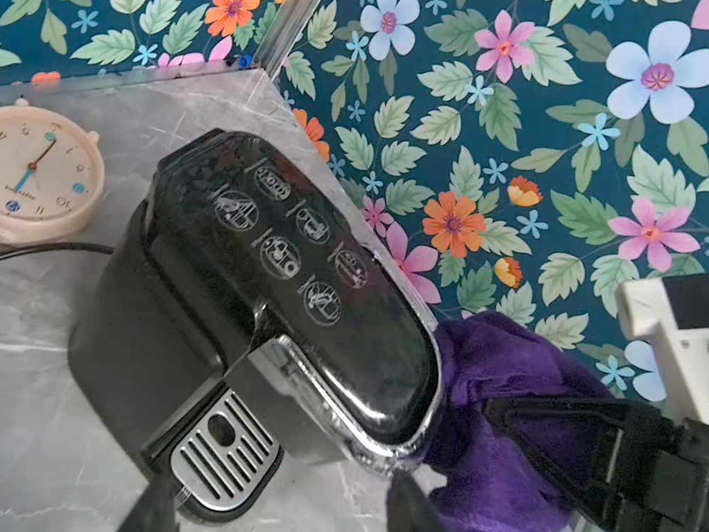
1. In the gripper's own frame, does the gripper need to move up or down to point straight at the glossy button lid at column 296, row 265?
Down.
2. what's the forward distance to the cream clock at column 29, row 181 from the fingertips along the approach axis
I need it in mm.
339 millimetres.
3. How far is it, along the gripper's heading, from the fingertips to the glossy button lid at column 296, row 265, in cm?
15.2 centimetres.
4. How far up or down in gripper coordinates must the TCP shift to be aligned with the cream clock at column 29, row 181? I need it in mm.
75 millimetres down.
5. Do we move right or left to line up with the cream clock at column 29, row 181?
Left.
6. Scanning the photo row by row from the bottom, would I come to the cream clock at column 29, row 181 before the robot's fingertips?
No.
